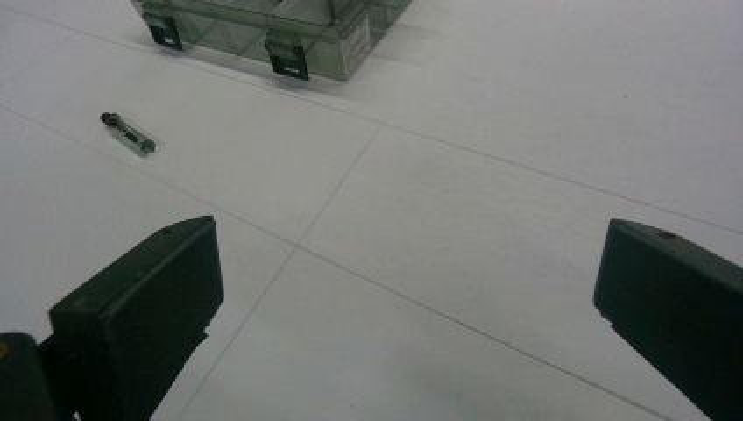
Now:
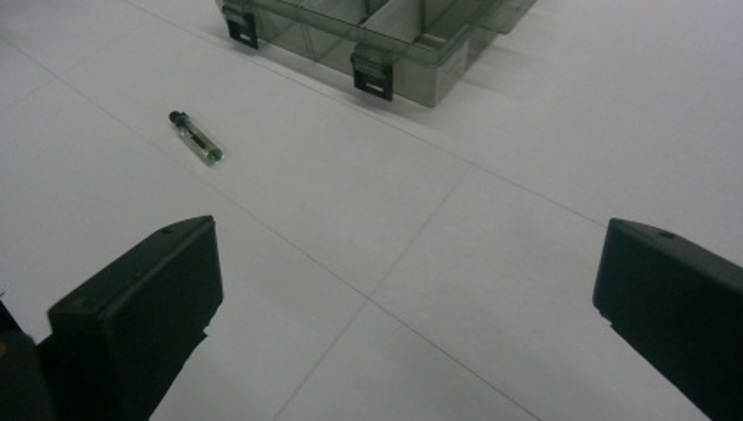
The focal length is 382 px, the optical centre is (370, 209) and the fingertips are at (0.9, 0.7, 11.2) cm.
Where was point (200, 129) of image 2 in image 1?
[133, 126]
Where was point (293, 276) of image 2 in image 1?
[229, 238]
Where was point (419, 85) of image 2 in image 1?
[329, 61]
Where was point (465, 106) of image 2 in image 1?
[374, 76]
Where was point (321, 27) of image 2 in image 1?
[235, 20]
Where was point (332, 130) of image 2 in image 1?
[257, 112]
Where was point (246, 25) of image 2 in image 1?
[167, 28]
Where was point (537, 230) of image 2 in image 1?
[440, 169]
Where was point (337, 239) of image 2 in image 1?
[267, 202]
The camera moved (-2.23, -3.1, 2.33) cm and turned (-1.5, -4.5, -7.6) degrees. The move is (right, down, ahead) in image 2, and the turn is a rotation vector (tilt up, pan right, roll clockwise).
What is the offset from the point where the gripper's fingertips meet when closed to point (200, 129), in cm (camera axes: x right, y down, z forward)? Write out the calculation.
Same point in image 1: (133, 126)
Lens distortion: small
Corrected for the turn = (133, 126) rotated by (1.5, 4.5, 7.6) degrees = (184, 92)
Shift in y = 92 - 129 = -37 px
Pixels from centre = 92 - 209 = -117 px
Depth = (focal length · move down - pixels from centre · move ahead) / shift = (382 · (-3.1) - (-117) · 2.33) / (-37) = (-1184.2 - (-272.61)) / (-37) = -911.59 / (-37) = 24.6 cm
Right of the camera = (x - centre x) · depth / focal length = (200 - 370) · 24.6 / 382 = -10.9 cm
Down from the camera = (y - centre y) · depth / focal length = (129 - 209) · 24.6 / 382 = -5.2 cm
From the fingertips = (right, down, depth) - fingertips = (-10.9, -5.2, 24.6) - (0.9, 0.7, 11.2) = (-11.8, -5.9, 13.4) cm
Between the fingers? no
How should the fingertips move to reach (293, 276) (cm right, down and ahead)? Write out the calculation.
Same point in image 1: (229, 238)
Lens distortion: small
Corrected for the turn = (229, 238) rotated by (1.5, 4.5, 7.6) degrees = (260, 211)
Shift in y = 211 - 276 = -65 px
Pixels from centre = 211 - 209 = 2 px
Depth = (focal length · move down - pixels from centre · move ahead) / shift = (382 · (-3.1) - 2 · 2.33) / (-65) = (-1184.2 - 4.66) / (-65) = -1188.86 / (-65) = 18.3 cm
Right of the camera = (x - centre x) · depth / focal length = (293 - 370) · 18.3 / 382 = -3.7 cm
Down from the camera = (y - centre y) · depth / focal length = (276 - 209) · 18.3 / 382 = 3.2 cm
From the fingertips = (right, down, depth) - fingertips = (-3.7, 3.2, 18.3) - (0.9, 0.7, 11.2) = (-4.6, 2.5, 7.1) cm
Between the fingers? no
